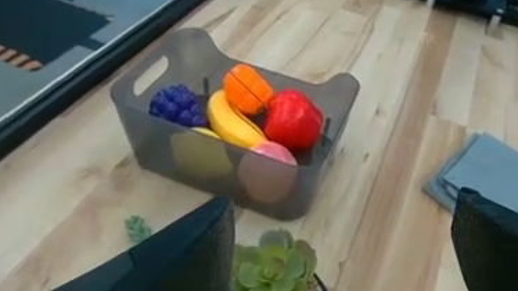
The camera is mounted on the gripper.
How far is the potted succulent at pixel (273, 283) displaced vertically from the end effector's aim, in the end effector frame?
4.9 inches down in the tool frame.

Is the potted succulent at pixel (273, 283) located on the left relative to the gripper in this image?
Yes

Along the approach direction, how far must the gripper still advance to reach the potted succulent at pixel (273, 283)?
Still 5.1 inches.

